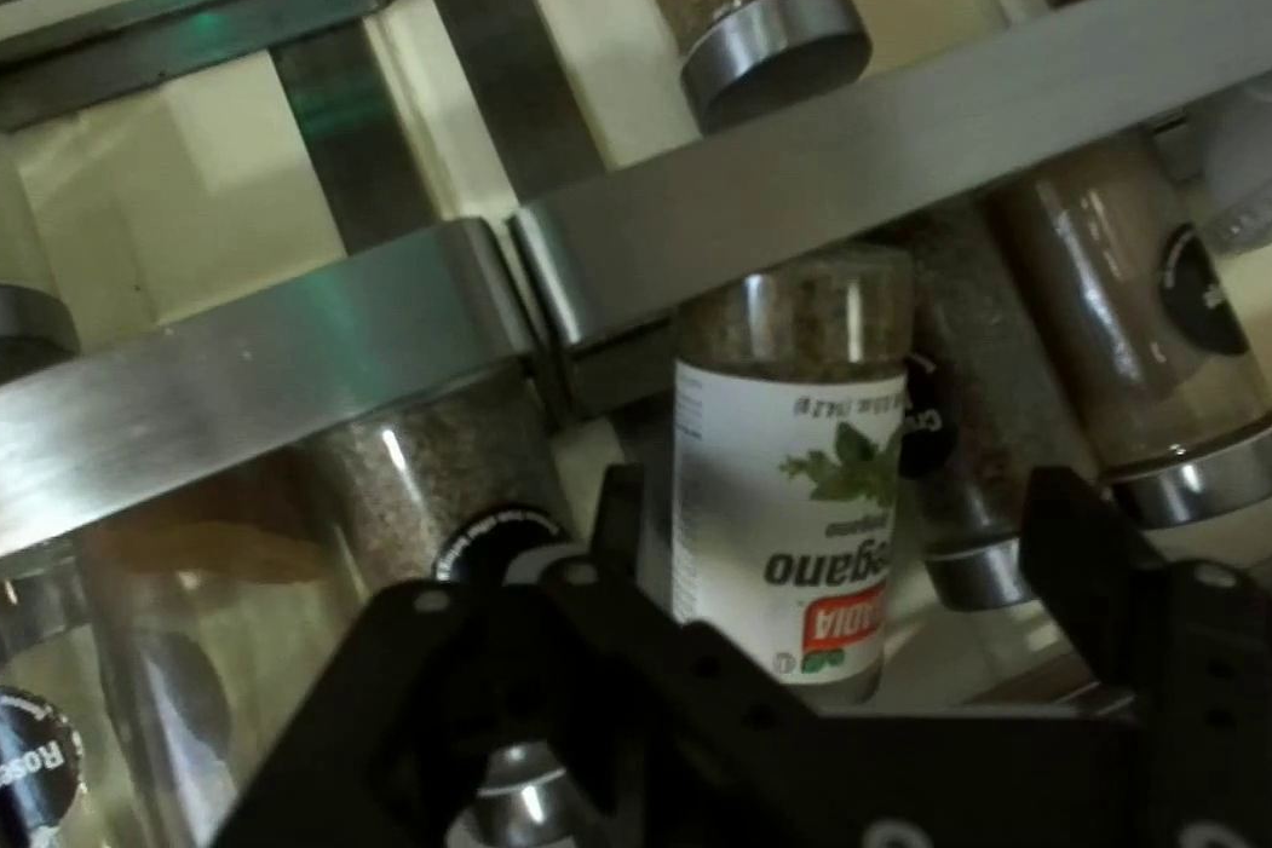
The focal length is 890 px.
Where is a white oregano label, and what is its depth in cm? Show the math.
Position in the image: (784, 444)
Edge pixels: (674, 519), (891, 532)
Apparent size = √((891 − 674)² + (532 − 519)²) = 217 px
Real size ≈ 4.1 cm
Depth = focal length × real size / apparent size = 890 × 4.1 / 217 = 16.8 cm
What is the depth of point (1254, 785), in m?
0.075
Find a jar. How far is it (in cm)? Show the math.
Position in the image: (794, 338)
Edge pixels: (675, 465), (897, 477)
Apparent size = √((897 − 675)² + (477 − 465)²) = 222 px
Real size ≈ 4.1 cm
Depth = focal length × real size / apparent size = 890 × 4.1 / 222 = 16.4 cm
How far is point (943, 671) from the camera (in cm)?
21.9
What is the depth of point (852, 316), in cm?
14.9
